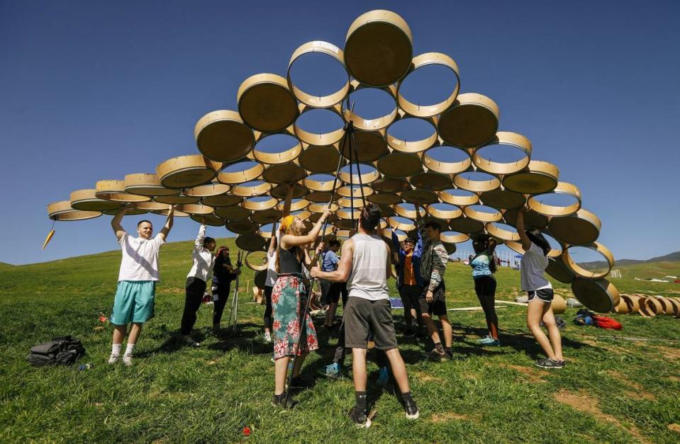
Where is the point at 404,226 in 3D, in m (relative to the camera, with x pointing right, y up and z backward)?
(2.39, -0.16, -12.16)

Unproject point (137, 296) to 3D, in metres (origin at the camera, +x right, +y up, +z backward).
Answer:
(-3.45, -1.27, -5.60)

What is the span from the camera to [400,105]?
18.1ft

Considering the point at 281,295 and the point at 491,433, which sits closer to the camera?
the point at 491,433

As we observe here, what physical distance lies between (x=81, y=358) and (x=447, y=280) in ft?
89.1

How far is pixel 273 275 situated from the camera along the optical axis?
6.83 m

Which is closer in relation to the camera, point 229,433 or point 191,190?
point 229,433

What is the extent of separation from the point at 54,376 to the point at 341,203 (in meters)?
7.66

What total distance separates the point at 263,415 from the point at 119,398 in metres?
1.91

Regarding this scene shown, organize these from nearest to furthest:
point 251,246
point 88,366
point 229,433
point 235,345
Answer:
point 229,433
point 88,366
point 235,345
point 251,246

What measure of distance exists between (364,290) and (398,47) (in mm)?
3213

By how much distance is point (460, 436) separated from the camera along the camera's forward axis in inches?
135

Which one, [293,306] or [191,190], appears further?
[191,190]

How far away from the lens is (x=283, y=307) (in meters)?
4.35

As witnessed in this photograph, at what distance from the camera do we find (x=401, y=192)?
8.66 m

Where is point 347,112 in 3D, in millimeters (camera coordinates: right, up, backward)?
(130, 2005, -6023)

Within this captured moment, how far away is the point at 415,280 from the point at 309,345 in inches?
121

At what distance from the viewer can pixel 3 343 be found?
652 centimetres

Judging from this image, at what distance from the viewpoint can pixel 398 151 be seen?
259 inches

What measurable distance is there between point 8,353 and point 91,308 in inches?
272

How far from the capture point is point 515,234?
1000 cm

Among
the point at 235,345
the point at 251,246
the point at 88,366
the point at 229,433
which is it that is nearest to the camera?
the point at 229,433

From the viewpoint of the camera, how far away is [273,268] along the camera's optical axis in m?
6.69
